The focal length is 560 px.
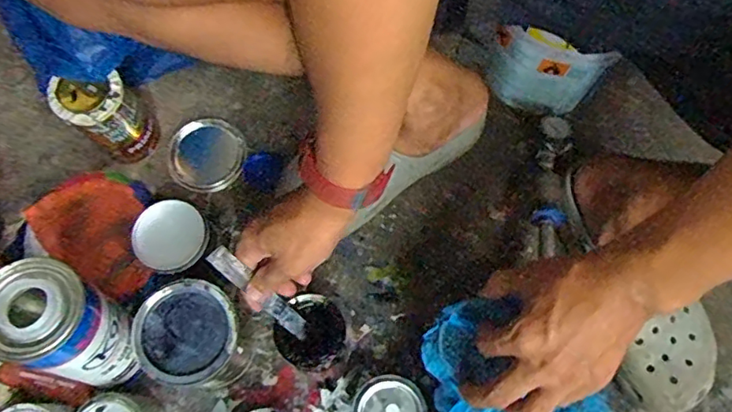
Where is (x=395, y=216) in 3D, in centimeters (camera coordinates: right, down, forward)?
(3.6, 1.3, 68.4)

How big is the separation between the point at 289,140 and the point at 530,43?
0.979 feet

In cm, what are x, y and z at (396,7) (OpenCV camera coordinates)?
(1.8, -11.7, 33.0)

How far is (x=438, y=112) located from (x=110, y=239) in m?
0.403

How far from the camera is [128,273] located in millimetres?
641

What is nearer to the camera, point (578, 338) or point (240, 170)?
point (578, 338)

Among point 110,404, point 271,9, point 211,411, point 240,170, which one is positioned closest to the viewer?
point 271,9

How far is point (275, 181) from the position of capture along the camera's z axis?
2.221ft

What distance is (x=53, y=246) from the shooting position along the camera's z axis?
2.084 ft

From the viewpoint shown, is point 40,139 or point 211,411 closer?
point 211,411

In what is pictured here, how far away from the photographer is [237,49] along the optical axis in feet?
1.340

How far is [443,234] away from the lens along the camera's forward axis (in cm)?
67.9

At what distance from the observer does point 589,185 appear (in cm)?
61.1

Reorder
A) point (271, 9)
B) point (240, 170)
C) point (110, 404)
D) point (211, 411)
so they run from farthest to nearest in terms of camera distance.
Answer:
point (240, 170) > point (211, 411) > point (110, 404) > point (271, 9)

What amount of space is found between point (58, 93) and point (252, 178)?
8.80 inches

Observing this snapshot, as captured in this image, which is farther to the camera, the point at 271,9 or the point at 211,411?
the point at 211,411

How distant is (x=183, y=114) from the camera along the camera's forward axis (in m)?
0.711

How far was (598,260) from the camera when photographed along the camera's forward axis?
41.4cm

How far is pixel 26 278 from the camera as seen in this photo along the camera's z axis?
451 millimetres

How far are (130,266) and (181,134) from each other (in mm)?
175

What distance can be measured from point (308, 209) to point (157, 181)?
0.982 feet

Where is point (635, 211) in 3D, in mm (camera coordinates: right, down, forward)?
(256, 6, 532)

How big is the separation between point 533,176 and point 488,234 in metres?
0.089
